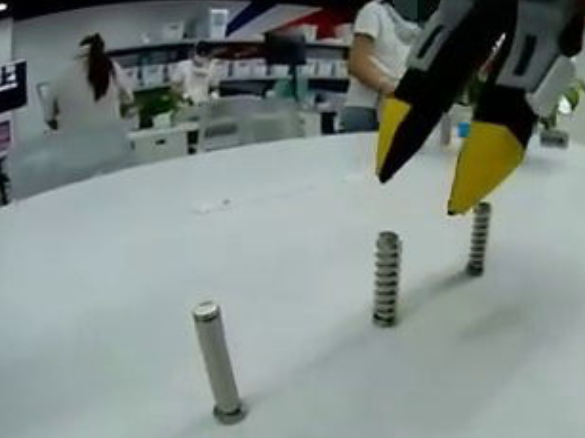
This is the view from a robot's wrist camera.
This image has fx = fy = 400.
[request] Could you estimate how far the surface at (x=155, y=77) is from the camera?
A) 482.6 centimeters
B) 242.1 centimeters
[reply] A
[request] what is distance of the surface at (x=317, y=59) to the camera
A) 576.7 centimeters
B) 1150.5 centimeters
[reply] A
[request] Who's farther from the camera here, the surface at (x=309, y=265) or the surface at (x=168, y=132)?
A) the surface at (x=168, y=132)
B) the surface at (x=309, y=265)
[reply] A
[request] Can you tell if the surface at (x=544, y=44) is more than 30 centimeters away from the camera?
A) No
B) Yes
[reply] A
